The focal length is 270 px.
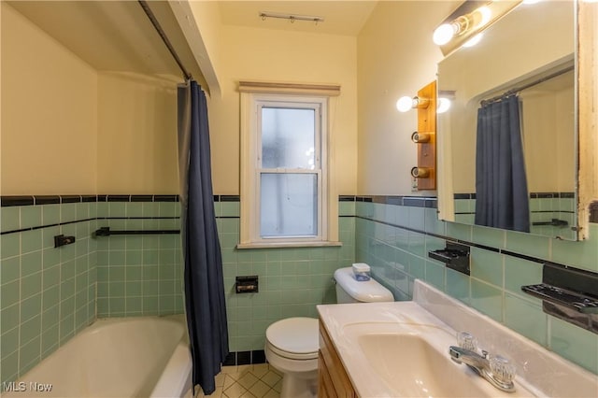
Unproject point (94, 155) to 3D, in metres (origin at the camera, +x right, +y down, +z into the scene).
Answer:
(-1.48, -0.32, 1.94)

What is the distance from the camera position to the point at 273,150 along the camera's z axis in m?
2.11

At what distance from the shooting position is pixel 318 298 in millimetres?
2088

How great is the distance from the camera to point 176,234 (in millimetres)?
2004

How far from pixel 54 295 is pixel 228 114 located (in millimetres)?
1555

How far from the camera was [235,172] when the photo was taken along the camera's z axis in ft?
6.57

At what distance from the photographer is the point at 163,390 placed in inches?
48.9

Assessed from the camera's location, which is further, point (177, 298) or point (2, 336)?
point (177, 298)

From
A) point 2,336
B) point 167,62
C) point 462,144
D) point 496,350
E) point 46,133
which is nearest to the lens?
point 496,350

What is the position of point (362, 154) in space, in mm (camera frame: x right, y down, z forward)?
(479, -337, 2033)

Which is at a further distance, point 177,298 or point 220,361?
point 177,298

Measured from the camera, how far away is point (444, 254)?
107 cm

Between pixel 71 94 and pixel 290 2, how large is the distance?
4.99ft

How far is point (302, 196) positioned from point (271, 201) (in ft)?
0.82

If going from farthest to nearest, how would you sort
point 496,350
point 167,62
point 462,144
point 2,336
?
point 167,62 → point 2,336 → point 462,144 → point 496,350

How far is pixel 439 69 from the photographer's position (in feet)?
3.68

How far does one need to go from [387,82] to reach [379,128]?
0.27 m

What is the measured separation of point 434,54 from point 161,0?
4.19ft

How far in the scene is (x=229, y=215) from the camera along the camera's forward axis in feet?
6.54

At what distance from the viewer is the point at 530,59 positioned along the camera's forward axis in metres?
0.78

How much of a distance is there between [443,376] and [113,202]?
219 cm

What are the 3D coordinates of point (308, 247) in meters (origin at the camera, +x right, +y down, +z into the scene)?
(0.08, 0.37, 2.07)

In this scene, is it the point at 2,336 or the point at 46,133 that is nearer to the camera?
the point at 2,336
